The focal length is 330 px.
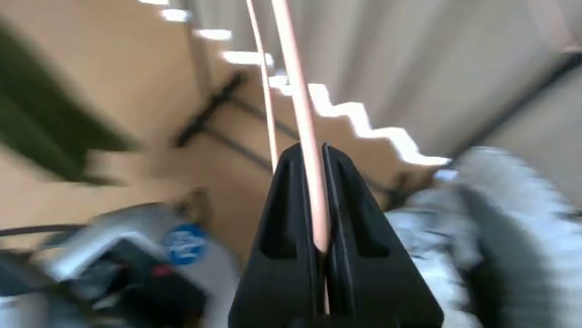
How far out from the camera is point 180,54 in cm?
126.5

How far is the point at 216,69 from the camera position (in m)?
1.252

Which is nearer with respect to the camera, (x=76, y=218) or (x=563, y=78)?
(x=563, y=78)

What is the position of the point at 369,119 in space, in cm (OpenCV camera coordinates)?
(28.5, -16.0, 119.4)

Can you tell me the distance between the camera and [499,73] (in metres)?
0.828

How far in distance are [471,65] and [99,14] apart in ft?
4.456

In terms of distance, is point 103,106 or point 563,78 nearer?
point 563,78

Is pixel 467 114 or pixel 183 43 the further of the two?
pixel 183 43

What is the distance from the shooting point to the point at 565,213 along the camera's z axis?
0.687 m

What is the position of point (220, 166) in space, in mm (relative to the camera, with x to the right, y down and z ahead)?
(-239, 8, 1111)

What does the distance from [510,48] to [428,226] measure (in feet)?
1.564

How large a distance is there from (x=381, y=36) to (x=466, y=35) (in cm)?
22.0

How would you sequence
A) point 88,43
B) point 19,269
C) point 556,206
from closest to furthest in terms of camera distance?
1. point 19,269
2. point 556,206
3. point 88,43

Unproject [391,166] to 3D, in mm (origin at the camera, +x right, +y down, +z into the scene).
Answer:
(344, 8, 1134)

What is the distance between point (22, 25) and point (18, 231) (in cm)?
83.3

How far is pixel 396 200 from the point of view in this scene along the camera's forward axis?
1089 mm

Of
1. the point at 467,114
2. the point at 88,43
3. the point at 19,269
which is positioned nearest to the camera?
the point at 19,269

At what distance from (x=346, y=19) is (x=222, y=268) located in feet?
2.455

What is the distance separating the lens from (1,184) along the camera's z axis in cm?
104.2

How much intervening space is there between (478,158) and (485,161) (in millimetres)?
19

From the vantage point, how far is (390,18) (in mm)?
872

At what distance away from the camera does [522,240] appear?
31.64 inches

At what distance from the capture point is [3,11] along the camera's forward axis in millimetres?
1306
